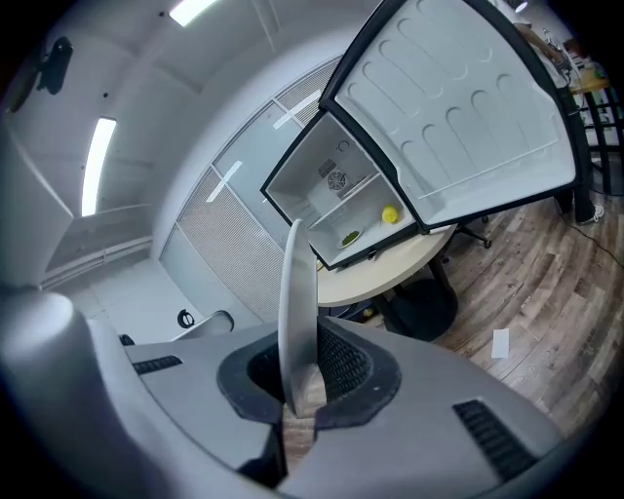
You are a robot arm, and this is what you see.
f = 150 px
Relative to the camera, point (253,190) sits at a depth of 1.57 m.
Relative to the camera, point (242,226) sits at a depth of 1.69 m.
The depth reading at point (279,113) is 1.30 m.
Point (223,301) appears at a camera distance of 2.05 m.
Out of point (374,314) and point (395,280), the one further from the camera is point (374,314).
